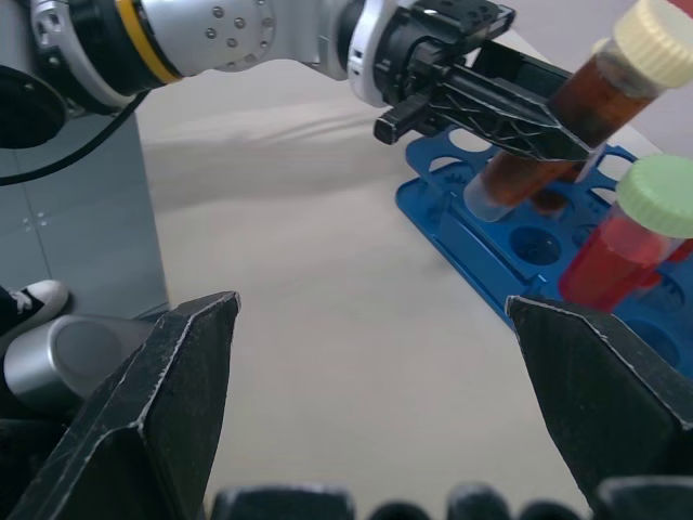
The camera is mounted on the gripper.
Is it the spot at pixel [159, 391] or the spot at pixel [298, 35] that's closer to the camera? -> spot at pixel [159, 391]
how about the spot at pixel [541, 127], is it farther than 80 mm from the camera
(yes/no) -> Yes
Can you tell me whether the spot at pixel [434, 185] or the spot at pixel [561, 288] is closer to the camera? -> spot at pixel [561, 288]
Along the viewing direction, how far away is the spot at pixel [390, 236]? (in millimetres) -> 284
